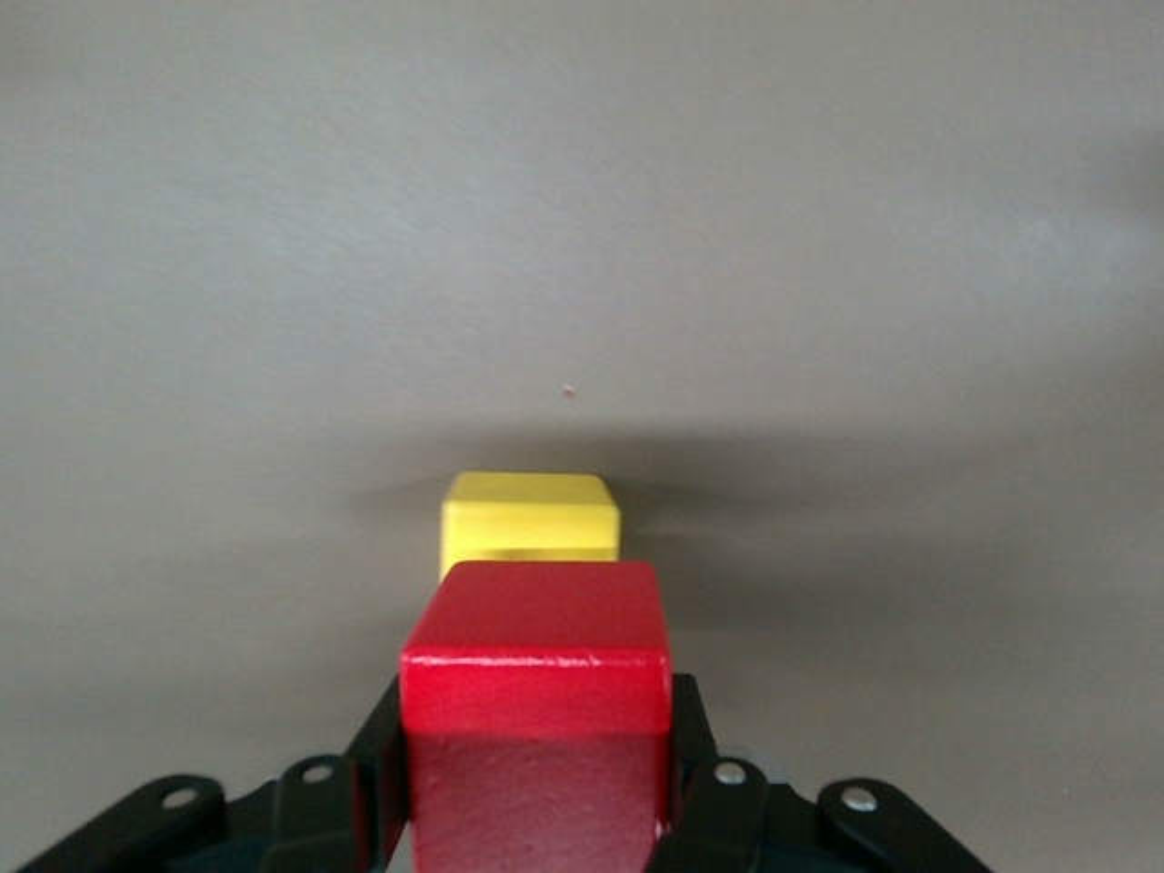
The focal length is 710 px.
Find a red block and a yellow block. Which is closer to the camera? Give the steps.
Red block: pixel (535, 662), depth ≈ 12.8 cm
Yellow block: pixel (499, 517), depth ≈ 20.7 cm
Comparison: 12.8 < 20.7
Answer: red block
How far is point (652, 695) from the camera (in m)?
0.128
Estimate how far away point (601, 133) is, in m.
0.232
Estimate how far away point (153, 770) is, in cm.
25.3
